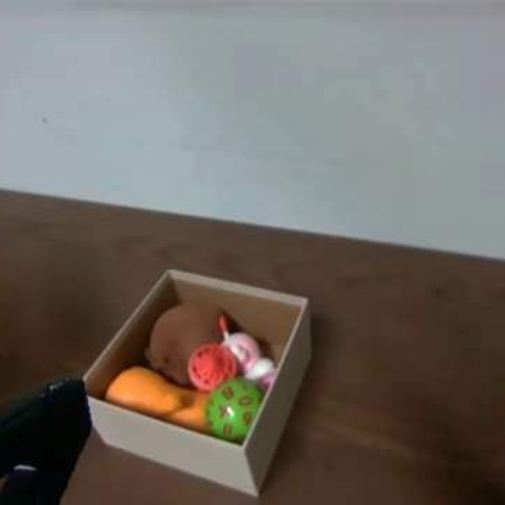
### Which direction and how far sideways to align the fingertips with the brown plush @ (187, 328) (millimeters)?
128 millimeters left

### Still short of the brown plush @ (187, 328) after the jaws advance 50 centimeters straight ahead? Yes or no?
No

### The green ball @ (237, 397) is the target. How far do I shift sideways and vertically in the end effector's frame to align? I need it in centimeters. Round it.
6 centimeters left; 24 centimeters down

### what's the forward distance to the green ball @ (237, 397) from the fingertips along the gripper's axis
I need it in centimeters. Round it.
27 centimeters

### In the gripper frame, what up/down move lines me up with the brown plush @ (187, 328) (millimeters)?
226 millimeters down

